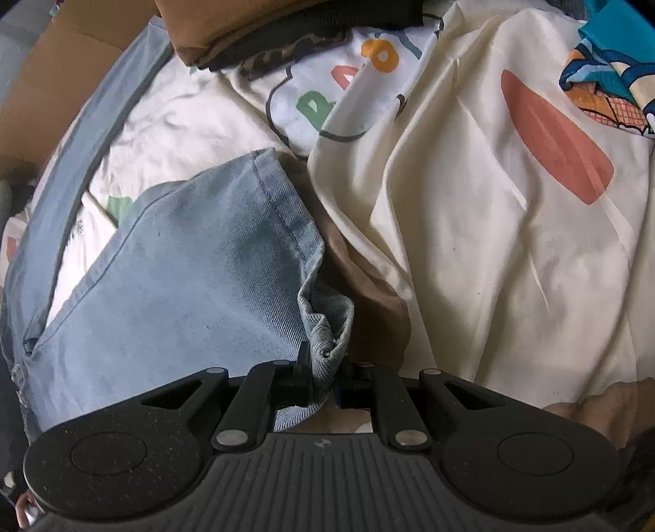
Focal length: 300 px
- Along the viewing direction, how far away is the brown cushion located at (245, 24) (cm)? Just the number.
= 17.1
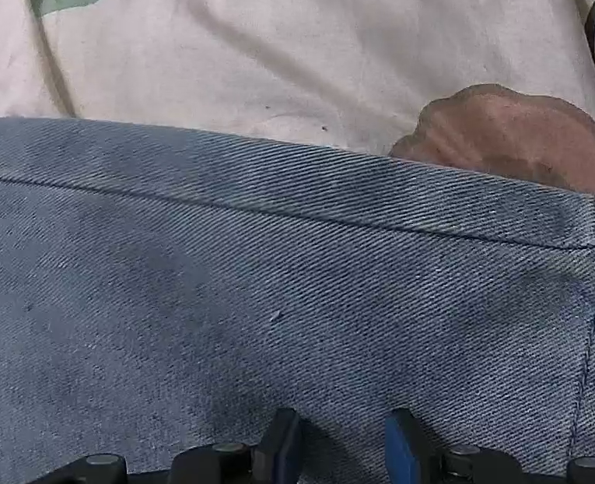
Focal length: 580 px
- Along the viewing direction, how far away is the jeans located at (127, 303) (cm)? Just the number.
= 17.1
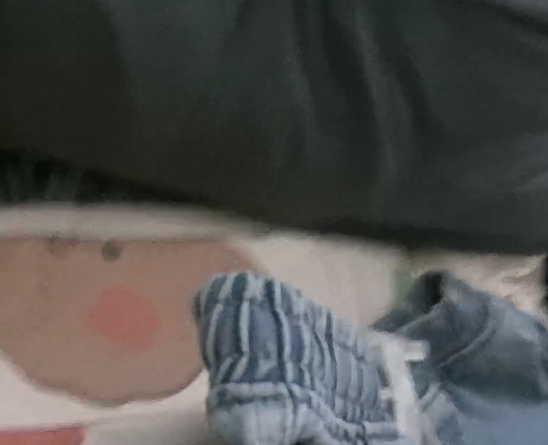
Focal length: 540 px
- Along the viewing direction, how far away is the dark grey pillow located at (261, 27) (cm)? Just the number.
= 27.9
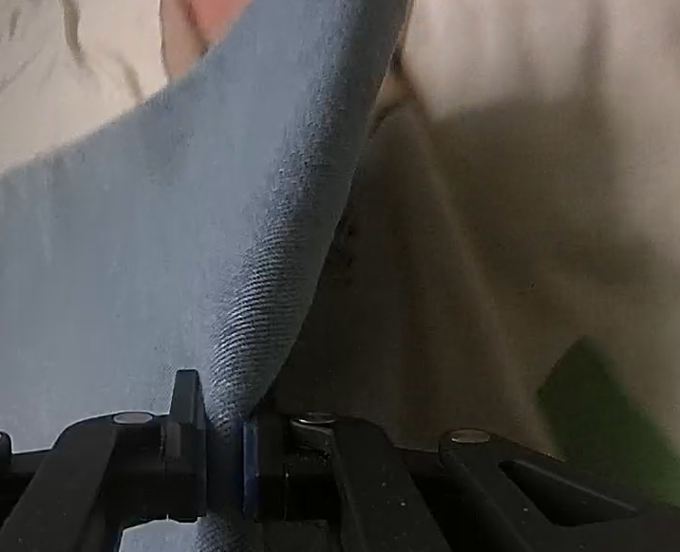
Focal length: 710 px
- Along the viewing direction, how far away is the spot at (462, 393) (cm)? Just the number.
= 21.2
